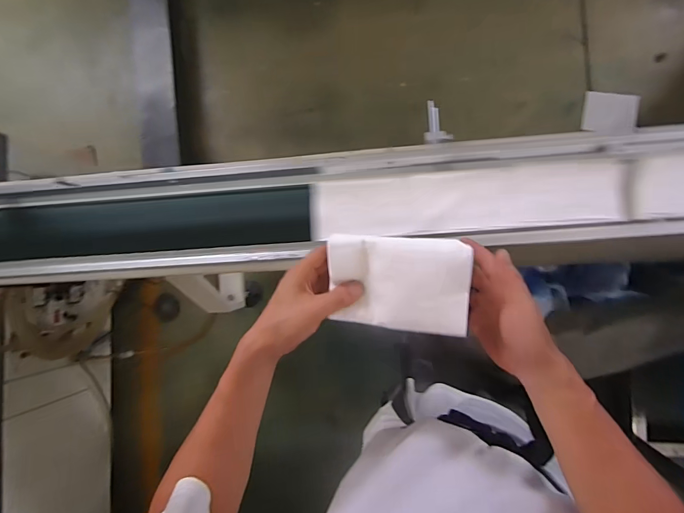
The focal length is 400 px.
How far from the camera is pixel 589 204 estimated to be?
20.57 inches

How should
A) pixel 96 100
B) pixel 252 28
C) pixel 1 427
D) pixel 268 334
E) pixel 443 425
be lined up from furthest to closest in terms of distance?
pixel 96 100
pixel 252 28
pixel 1 427
pixel 443 425
pixel 268 334

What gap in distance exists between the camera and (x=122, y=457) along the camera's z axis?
5.543 feet

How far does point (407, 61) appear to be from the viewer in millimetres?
1529

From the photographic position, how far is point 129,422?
5.622 feet

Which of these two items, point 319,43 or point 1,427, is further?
point 319,43

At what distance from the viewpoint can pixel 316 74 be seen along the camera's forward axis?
5.104 ft

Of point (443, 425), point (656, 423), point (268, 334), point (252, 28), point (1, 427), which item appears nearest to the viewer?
point (268, 334)

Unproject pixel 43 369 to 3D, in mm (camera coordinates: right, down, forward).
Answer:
(-981, 371, 1340)

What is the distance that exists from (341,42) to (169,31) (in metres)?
0.732

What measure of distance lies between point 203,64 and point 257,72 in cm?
26.0

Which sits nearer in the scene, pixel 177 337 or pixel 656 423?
pixel 656 423

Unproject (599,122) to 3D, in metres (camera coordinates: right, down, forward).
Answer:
(0.984, -0.512, 1.486)

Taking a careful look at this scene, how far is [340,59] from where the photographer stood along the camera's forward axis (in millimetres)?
1548

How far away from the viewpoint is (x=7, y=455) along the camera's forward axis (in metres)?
1.227

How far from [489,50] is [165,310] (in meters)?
1.640

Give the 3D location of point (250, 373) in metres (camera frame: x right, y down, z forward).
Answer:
(-0.093, 0.119, 0.409)

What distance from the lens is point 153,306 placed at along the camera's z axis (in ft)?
5.565

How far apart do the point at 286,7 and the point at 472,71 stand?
82.5 cm

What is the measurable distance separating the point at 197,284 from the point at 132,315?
68.9 cm

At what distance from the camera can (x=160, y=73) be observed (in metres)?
1.648

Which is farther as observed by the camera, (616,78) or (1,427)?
(616,78)

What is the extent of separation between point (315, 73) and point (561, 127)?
38.73 inches
